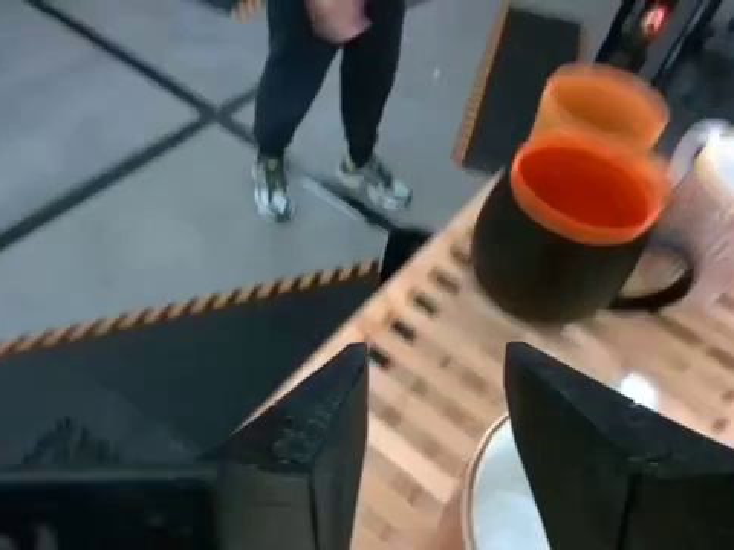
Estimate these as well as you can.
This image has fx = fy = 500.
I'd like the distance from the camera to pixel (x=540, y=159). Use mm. 301
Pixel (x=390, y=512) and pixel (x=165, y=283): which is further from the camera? pixel (x=165, y=283)
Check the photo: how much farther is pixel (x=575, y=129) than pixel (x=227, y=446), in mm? 273
